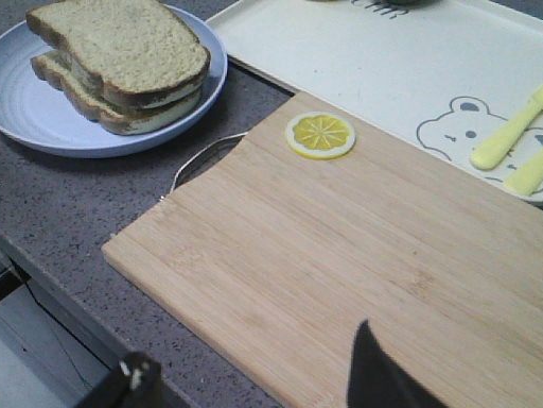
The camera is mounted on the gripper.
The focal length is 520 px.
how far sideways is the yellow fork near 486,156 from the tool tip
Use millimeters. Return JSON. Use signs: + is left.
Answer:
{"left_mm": -197}
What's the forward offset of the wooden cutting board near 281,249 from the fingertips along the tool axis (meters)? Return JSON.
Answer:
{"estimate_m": 0.245}
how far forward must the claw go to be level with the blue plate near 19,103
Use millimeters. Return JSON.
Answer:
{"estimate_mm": 393}
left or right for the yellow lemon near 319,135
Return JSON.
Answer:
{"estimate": "right"}
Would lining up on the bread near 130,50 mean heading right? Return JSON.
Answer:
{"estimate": false}
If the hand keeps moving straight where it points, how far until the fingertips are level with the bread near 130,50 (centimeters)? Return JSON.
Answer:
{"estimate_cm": 37.5}
